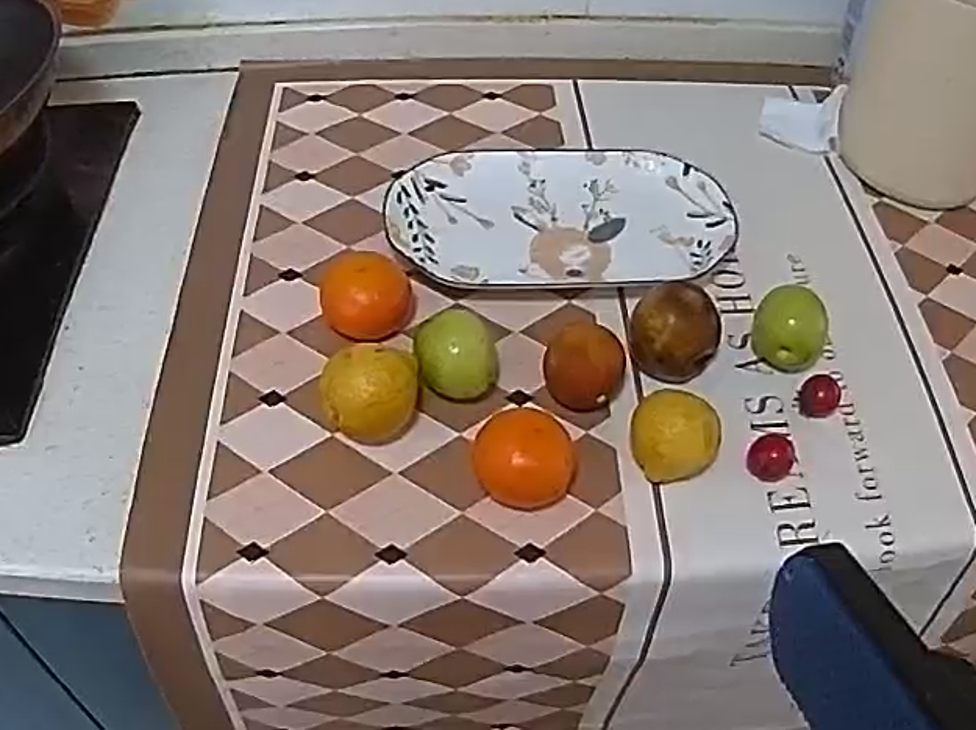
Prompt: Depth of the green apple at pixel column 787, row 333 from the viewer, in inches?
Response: 24.4 in

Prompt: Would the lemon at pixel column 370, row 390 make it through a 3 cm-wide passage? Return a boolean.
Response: false

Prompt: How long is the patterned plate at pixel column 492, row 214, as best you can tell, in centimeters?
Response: 28.3 cm

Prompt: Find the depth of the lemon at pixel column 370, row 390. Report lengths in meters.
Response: 0.596 m

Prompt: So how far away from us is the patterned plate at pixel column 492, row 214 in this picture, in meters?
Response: 0.762 m

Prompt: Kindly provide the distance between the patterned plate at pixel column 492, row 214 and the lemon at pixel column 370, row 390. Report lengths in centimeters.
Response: 22.7 cm

